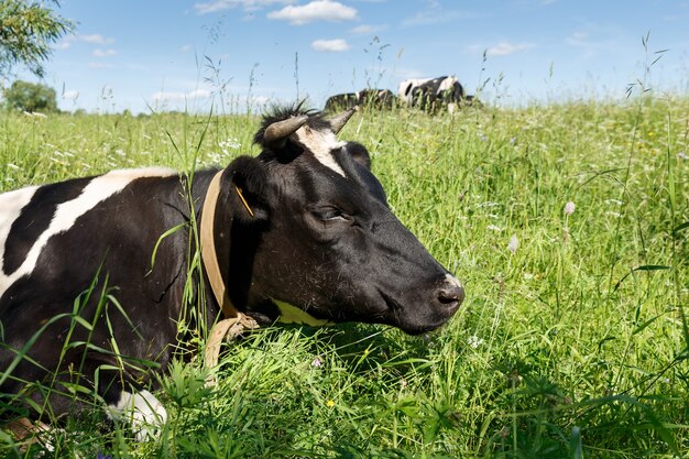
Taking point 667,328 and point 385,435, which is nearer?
point 385,435

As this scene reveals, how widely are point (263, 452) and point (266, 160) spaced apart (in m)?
1.59

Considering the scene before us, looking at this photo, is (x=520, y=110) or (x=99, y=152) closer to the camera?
(x=99, y=152)

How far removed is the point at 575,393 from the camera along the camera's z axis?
9.50ft

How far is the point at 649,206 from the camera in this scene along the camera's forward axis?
5.86 m

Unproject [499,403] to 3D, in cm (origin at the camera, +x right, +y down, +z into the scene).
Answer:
(64, 72, 276)

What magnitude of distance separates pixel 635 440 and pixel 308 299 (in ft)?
5.00

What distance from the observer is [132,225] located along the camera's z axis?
135 inches

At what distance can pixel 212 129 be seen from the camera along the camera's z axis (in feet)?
25.1

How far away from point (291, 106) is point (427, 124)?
346cm

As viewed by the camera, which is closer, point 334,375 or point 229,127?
point 334,375

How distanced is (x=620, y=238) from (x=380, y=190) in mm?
2750

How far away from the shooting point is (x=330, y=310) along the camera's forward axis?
127 inches

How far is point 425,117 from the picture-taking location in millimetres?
7277

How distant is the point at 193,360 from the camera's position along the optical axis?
285 cm

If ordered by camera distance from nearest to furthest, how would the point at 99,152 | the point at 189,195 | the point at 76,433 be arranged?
1. the point at 76,433
2. the point at 189,195
3. the point at 99,152

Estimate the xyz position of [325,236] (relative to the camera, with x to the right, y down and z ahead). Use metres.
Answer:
(-0.09, 0.03, 3.10)

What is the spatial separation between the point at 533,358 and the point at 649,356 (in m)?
0.70

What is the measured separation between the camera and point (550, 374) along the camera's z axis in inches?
118

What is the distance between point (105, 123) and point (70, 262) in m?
8.19

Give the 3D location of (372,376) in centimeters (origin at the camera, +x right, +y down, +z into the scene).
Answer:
(13, 70, 317)

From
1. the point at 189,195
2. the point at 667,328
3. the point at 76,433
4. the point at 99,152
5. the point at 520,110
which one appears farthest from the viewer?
the point at 520,110

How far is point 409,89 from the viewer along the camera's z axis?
16.3 m
